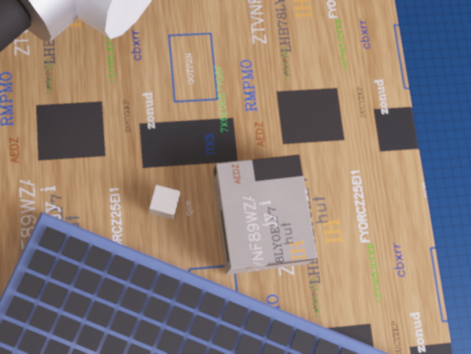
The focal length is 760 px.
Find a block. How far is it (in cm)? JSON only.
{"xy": [164, 202], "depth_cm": 59.7}
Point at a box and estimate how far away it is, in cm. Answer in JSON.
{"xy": [263, 214], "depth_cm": 58.7}
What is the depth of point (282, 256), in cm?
58.1
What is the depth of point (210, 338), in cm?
58.1
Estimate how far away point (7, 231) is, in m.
0.597
